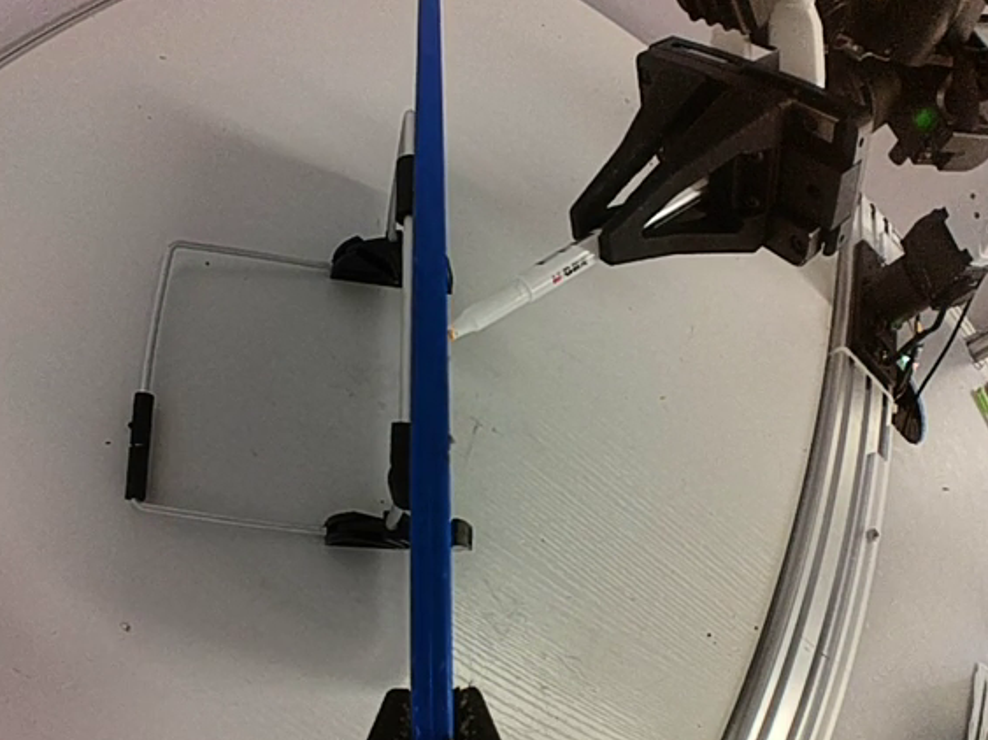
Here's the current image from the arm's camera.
> If the gripper traveled in a straight line from the camera to each object, which trip would be shorter, the blue strip at (432, 679) or the white marker at (578, 256)?
The blue strip
> If this photo were flipped upside down, would the white marker at (578, 256) appear above the blue strip at (432, 679)?
No
> After a quarter turn clockwise of the image, which of the white marker at (578, 256) or the blue strip at (432, 679) lies closer to the left edge?
The blue strip
